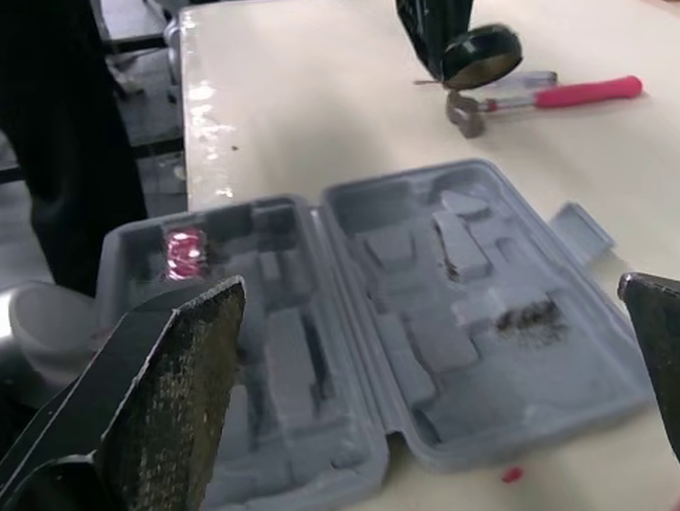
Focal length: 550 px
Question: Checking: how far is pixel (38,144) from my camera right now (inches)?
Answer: It's roughly 35.4 inches from the lens.

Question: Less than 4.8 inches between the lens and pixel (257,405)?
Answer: No

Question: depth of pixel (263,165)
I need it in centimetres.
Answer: Close to 41.5 centimetres.

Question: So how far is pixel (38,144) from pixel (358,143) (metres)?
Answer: The distance is about 0.686 metres.

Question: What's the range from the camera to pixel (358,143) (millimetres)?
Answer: I'd say 429 millimetres.

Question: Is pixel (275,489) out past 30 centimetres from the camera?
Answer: No

